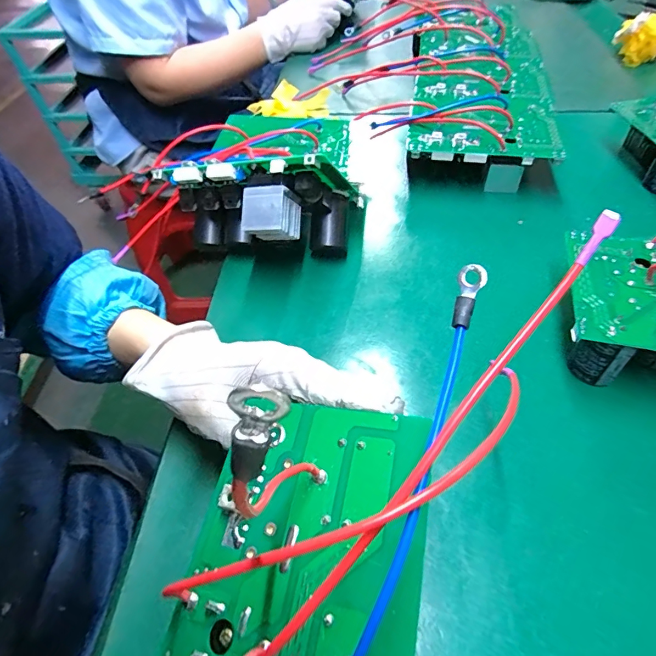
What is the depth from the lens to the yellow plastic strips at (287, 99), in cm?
59.3
